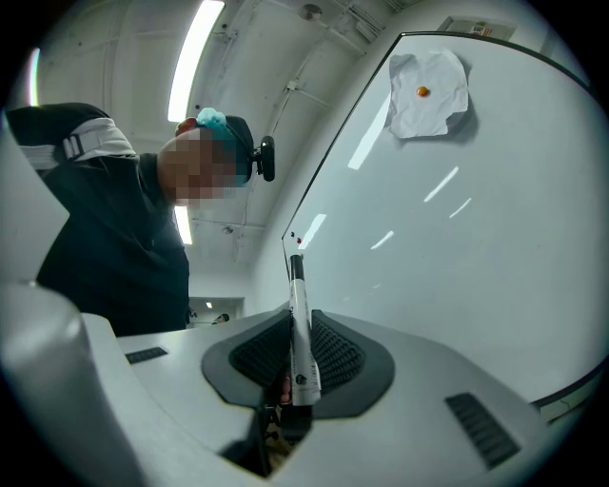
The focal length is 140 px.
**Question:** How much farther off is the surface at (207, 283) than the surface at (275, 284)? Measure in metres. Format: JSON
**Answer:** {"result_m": 1.02}

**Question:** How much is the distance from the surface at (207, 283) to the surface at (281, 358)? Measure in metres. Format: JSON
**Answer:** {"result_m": 4.08}

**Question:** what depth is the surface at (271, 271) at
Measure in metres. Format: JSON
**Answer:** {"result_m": 2.38}

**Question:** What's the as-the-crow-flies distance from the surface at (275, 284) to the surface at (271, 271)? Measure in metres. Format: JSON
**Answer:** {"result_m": 0.28}

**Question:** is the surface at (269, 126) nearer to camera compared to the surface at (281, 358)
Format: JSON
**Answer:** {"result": false}

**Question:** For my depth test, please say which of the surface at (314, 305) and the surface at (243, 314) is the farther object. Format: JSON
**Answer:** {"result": "surface at (243, 314)"}

